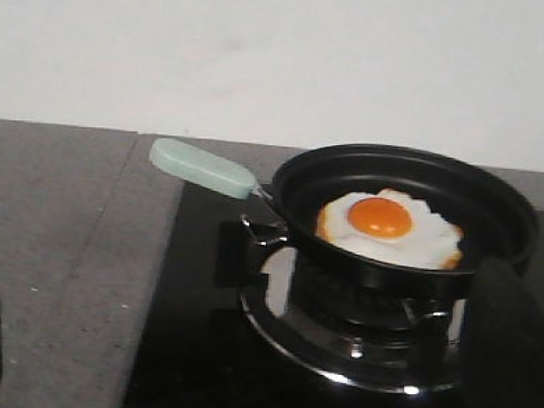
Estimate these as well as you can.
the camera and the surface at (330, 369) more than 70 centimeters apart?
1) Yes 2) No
2
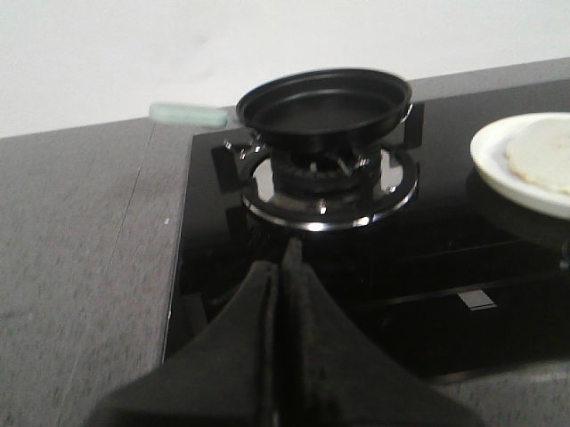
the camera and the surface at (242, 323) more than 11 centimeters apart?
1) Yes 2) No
2
